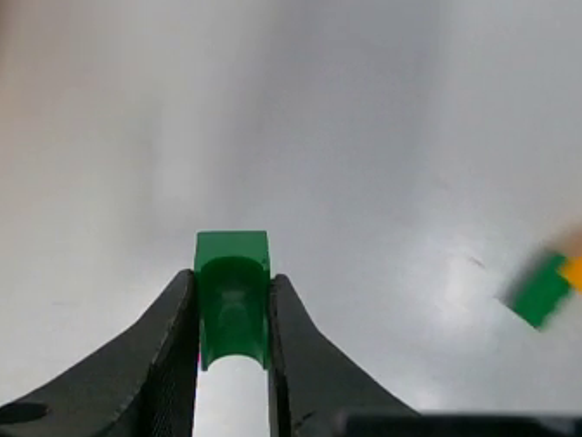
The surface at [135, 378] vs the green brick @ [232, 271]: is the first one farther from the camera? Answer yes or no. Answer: no
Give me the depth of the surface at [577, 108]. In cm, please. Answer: 30.5 centimetres
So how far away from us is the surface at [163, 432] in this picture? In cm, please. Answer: 8.6 centimetres
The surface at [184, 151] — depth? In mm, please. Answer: 304 millimetres
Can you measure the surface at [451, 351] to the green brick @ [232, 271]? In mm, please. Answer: 200 millimetres
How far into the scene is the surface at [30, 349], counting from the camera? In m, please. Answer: 0.311 metres
